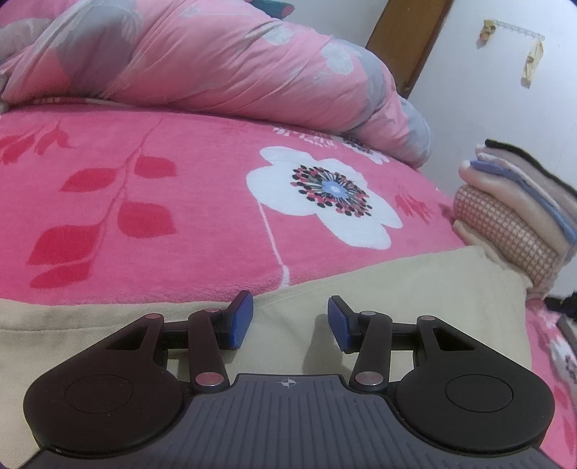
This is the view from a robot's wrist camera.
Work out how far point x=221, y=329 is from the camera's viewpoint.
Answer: 3.7 inches
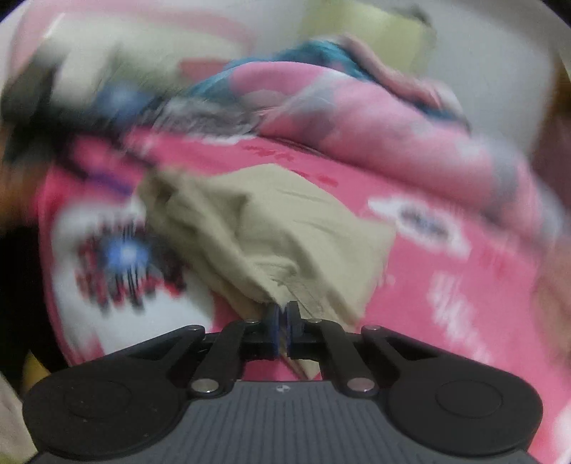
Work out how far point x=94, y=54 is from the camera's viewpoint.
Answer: 25.6 inches
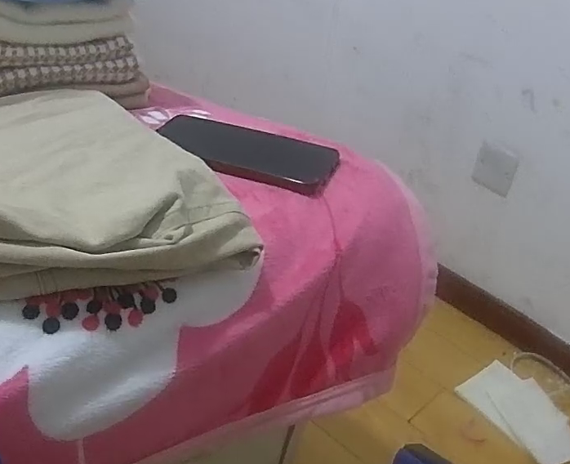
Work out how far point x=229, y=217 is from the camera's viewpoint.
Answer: 14.9 inches
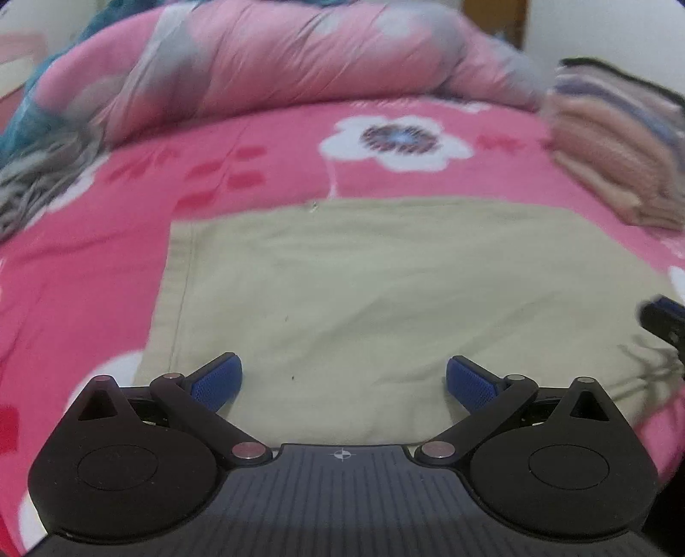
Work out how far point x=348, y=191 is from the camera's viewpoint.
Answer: 13.2 inches
